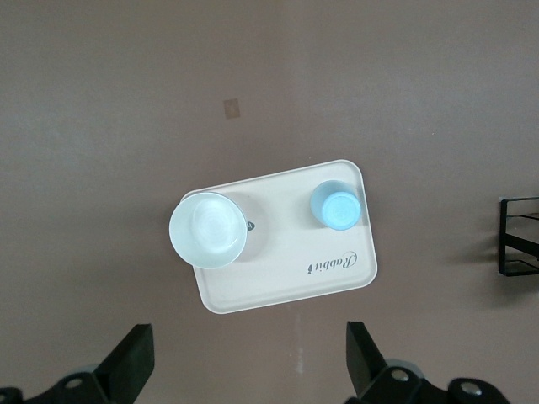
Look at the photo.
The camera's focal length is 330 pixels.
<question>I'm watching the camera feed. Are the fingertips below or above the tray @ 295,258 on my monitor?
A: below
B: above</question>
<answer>A: below</answer>
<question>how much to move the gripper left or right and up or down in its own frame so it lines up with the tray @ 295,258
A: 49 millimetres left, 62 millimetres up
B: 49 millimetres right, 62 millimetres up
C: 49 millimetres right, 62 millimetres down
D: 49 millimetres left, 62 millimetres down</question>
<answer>C: 49 millimetres right, 62 millimetres down</answer>
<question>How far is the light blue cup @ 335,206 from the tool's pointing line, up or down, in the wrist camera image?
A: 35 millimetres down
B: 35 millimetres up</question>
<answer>B: 35 millimetres up</answer>
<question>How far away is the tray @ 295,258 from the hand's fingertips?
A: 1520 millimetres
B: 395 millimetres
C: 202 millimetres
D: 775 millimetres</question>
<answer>B: 395 millimetres</answer>
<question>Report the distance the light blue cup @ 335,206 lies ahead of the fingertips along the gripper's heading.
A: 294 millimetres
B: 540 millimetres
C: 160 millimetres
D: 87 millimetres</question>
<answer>A: 294 millimetres</answer>
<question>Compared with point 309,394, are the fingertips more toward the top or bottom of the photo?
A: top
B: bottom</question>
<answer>A: top</answer>
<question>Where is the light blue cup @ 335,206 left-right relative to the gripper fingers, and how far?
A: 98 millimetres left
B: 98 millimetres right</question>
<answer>B: 98 millimetres right</answer>
